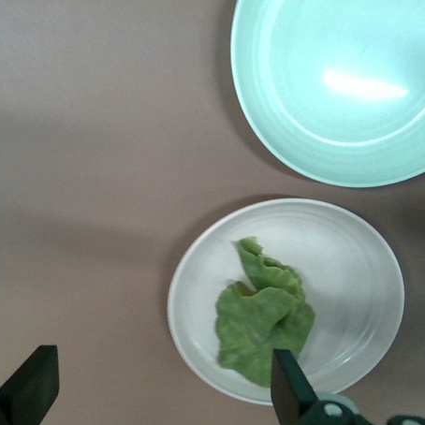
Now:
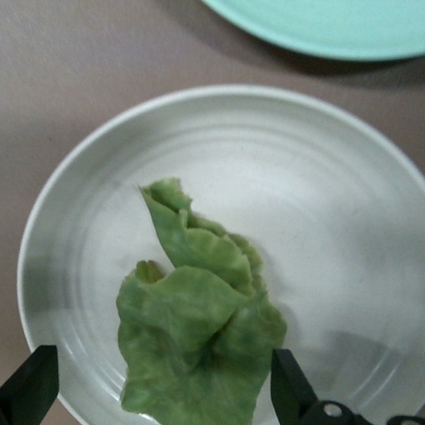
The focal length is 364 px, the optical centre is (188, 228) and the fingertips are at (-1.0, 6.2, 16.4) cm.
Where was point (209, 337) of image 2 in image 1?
[276, 322]
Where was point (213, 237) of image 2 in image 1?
[281, 270]
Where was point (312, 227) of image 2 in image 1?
[328, 261]
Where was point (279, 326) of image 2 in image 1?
[312, 314]
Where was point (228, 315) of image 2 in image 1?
[288, 310]
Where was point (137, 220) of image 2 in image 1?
[230, 259]
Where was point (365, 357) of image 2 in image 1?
[356, 328]
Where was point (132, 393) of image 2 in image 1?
[225, 357]
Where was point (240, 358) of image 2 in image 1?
[292, 332]
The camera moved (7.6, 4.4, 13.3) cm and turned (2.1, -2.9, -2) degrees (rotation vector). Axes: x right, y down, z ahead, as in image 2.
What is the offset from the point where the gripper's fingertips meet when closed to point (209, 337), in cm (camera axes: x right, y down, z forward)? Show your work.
Same point in image 1: (276, 322)
Lens distortion: small
With the camera's turn undone = (276, 322) rotated by (-2.1, 2.9, 2) degrees = (293, 341)
Disparity in x = 293 - 209 = 84 px
Pixels from centre = 293 - 188 = 105 px
Depth = (focal length * move right - pixels from centre * move ahead) / disparity = (364 * 7.6 - 105 * 13.3) / 84 = (2766.4 - 1396.5) / 84 = 1369.9 / 84 = 16.3 cm
Right of the camera = (x - centre x) * depth / focal length = (209 - 188) * 16.3 / 364 = 0.9 cm
Down from the camera = (y - centre y) * depth / focal length = (337 - 228) * 16.3 / 364 = 4.9 cm
From the fingertips = (right, down, depth) - fingertips = (0.9, 4.9, 16.3) - (-1.0, 6.2, 16.4) = (1.9, -1.3, -0.1) cm
Would the fingertips close on that exact spot? maybe
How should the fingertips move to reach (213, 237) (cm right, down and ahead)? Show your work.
Same point in image 1: (281, 270)
Lens distortion: small
With the camera's turn undone = (281, 270) rotated by (-2.1, 2.9, 2) degrees = (300, 288)
Disparity in x = 300 - 213 = 87 px
Pixels from centre = 300 - 188 = 112 px
Depth = (focal length * move right - pixels from centre * move ahead) / disparity = (364 * 7.6 - 112 * 13.3) / 87 = (2766.4 - 1489.6) / 87 = 1276.8 / 87 = 14.7 cm
Right of the camera = (x - centre x) * depth / focal length = (213 - 188) * 14.7 / 364 = 1.0 cm
Down from the camera = (y - centre y) * depth / focal length = (237 - 228) * 14.7 / 364 = 0.4 cm
From the fingertips = (right, down, depth) - fingertips = (1.0, 0.4, 14.7) - (-1.0, 6.2, 16.4) = (2.0, -5.8, -1.7) cm
Would the fingertips close on that exact spot? no
